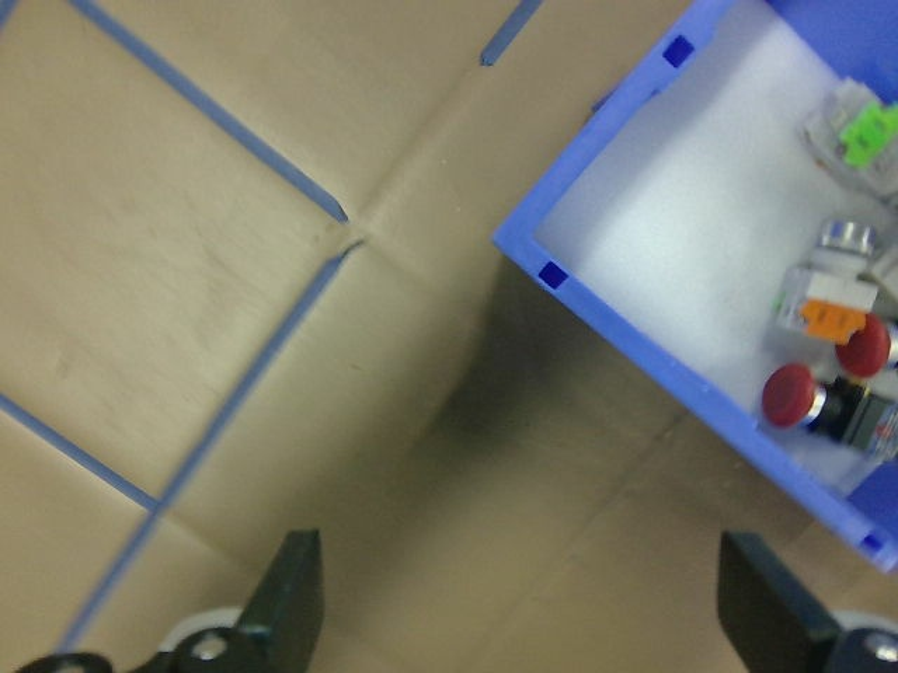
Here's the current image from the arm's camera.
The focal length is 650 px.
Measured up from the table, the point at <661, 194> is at 0.021 m.
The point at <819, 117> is 0.040 m above the table.
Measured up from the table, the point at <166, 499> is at 0.000 m.
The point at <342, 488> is 0.000 m above the table.
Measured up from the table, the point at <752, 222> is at 0.021 m.
